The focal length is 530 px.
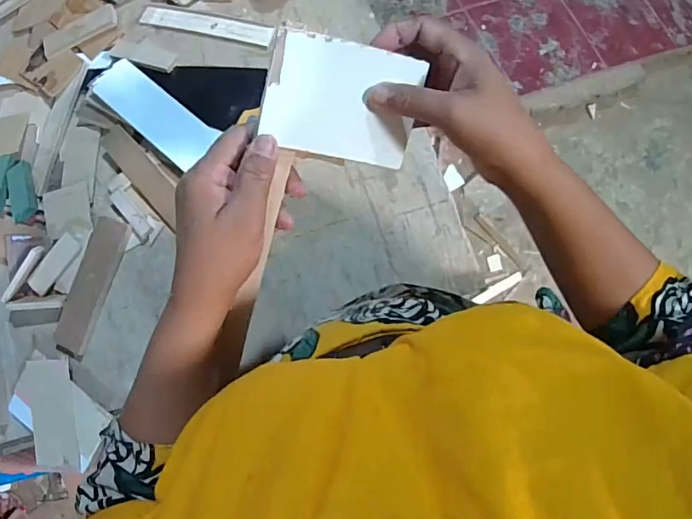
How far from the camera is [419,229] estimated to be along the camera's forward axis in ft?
2.040

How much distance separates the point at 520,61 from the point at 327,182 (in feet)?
3.002

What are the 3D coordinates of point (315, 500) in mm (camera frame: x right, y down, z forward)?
(-12, 106, 214)

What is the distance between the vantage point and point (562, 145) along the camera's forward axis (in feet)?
4.462

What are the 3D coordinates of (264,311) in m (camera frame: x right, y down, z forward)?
(-0.096, 0.061, 0.612)

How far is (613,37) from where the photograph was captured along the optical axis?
1.286m

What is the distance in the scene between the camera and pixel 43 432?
0.567 m

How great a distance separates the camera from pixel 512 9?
51.11 inches

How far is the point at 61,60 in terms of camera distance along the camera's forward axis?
0.651 m

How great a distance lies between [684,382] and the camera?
260mm

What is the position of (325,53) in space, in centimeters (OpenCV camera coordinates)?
(-1.1, -12.8, 30.7)

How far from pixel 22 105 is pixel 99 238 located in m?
0.286

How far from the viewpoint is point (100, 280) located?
2.004 feet

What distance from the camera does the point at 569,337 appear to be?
27.1 centimetres

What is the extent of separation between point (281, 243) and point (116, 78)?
316 millimetres
